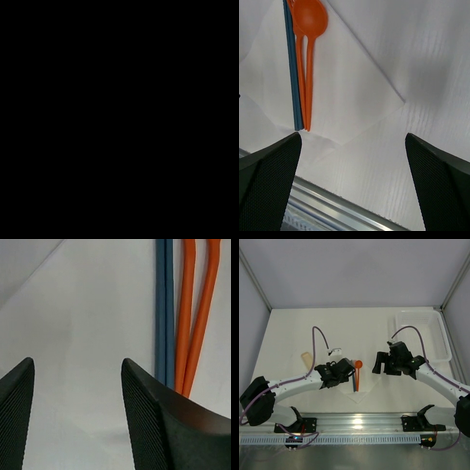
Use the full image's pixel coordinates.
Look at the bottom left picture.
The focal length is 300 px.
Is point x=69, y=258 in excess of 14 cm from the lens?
Yes.
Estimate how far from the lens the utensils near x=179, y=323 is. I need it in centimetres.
About 21.3 cm.
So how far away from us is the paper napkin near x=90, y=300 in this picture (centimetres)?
Around 20.1 cm.
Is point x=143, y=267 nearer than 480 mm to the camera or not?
Yes.
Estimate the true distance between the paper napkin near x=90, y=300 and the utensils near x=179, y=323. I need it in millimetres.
Looks like 64 mm.
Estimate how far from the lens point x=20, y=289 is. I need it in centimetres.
Roughly 19.0 cm from the viewpoint.
